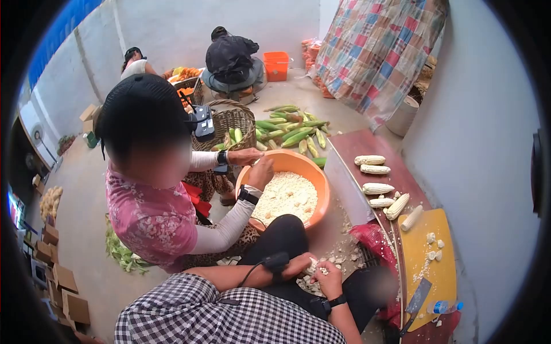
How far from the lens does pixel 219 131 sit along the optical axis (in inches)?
52.43

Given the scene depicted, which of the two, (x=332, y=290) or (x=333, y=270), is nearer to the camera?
(x=332, y=290)

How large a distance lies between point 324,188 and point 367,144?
0.410 m

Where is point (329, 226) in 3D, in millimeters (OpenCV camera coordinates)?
(317, 312, 963)

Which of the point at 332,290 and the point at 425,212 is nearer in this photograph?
the point at 332,290

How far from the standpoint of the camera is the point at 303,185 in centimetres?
107.5

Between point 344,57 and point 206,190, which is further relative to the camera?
point 344,57

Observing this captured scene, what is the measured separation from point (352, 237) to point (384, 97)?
0.894m

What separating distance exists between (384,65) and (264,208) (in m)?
1.202

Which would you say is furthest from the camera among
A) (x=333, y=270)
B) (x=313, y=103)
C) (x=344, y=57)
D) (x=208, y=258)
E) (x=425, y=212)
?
(x=313, y=103)

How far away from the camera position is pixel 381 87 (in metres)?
0.891

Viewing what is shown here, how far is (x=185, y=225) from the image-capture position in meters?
0.375

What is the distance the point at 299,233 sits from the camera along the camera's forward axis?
0.541m

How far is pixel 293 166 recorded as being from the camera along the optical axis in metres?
1.120

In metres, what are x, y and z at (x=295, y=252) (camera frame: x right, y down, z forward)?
(0.061, 0.243, 0.500)

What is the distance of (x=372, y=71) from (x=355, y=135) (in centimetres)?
48.3

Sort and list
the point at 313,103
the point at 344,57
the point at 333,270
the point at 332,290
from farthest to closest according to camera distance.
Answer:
the point at 313,103
the point at 344,57
the point at 333,270
the point at 332,290

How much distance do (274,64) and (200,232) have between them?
7.165 feet

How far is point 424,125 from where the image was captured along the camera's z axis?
76.8 centimetres

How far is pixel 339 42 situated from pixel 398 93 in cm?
62.6

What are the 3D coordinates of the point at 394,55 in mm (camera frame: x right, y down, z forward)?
(737, -732, 711)

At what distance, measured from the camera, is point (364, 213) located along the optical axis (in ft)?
2.654

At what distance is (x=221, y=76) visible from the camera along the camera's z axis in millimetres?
1496
